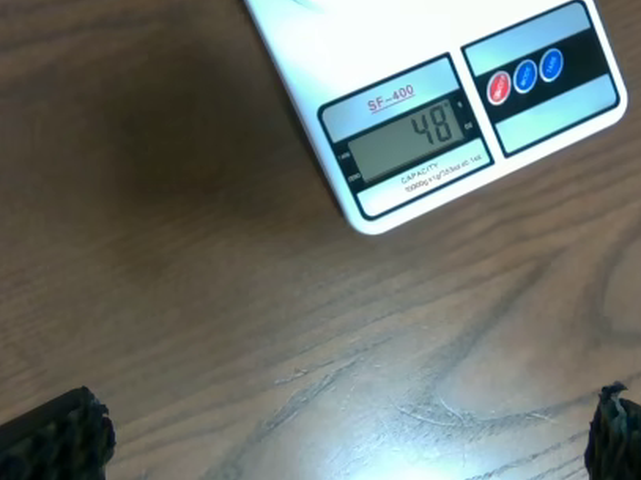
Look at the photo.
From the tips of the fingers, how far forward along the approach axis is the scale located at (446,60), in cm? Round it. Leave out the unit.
17

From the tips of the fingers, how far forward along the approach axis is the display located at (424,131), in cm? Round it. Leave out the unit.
16

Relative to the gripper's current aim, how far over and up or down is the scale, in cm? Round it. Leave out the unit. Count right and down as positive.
[+4, -5]

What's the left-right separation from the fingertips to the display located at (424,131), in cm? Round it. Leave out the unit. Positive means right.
+3

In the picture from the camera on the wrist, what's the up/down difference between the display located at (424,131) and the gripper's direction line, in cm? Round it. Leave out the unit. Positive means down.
-2

